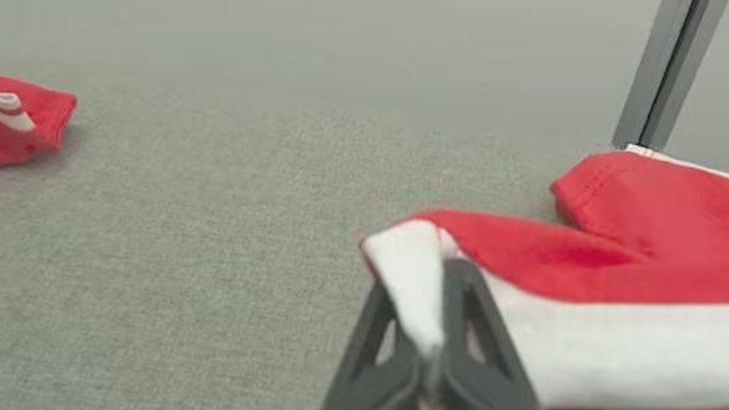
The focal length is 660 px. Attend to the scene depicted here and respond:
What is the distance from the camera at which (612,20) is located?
64.6 cm

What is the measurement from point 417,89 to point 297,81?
0.13 m

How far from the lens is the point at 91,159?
325 mm

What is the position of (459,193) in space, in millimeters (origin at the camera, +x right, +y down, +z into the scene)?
(48, -6, 324)

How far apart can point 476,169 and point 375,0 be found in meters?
0.38

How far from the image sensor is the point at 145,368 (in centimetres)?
21.8

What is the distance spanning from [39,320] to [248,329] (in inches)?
2.74

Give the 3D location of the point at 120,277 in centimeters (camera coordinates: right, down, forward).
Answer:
(-9.0, 2.7, 25.3)

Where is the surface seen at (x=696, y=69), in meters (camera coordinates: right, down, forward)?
(0.353, -0.145, 0.664)

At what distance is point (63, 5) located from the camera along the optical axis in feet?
2.44

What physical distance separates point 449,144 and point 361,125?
0.171 feet

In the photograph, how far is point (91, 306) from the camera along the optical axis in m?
0.24

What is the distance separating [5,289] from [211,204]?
0.283ft

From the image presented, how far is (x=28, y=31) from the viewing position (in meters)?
0.77

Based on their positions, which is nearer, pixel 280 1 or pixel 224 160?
pixel 224 160

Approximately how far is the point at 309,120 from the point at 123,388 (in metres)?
0.20

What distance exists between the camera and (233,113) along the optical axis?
37.8cm

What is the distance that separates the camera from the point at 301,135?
363 mm

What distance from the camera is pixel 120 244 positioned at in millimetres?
270
